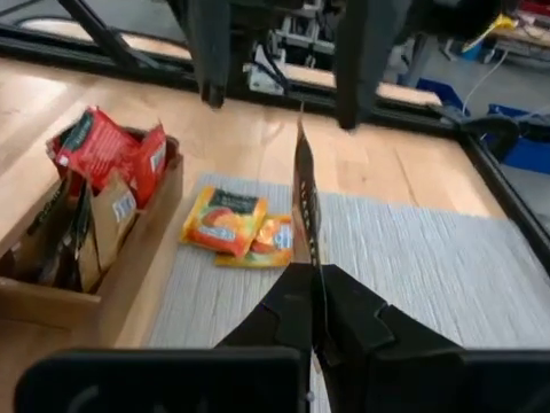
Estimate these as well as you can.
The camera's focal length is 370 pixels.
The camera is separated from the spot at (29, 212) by 30.9 centimetres.
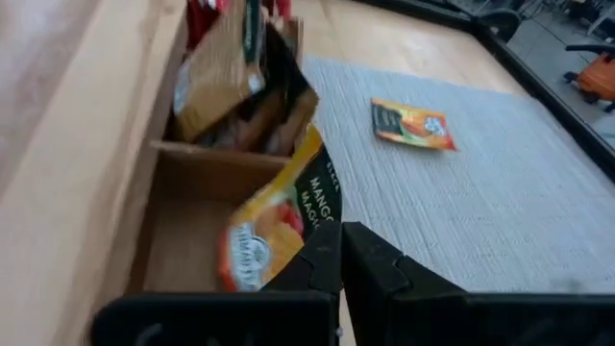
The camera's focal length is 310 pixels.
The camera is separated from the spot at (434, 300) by 4.3 centimetres.
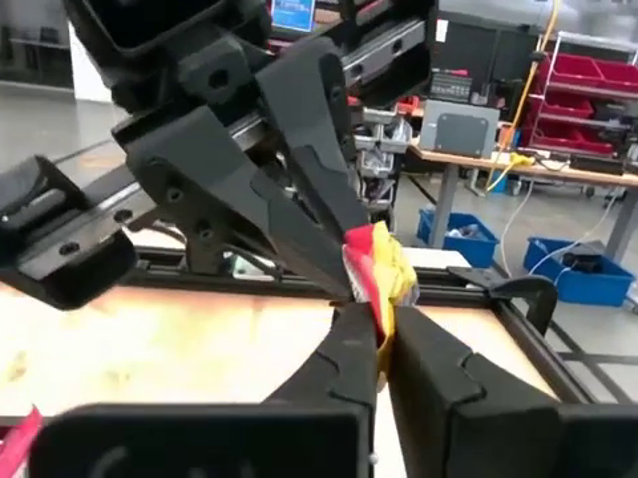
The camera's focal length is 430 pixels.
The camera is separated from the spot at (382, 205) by 215.3 centimetres.
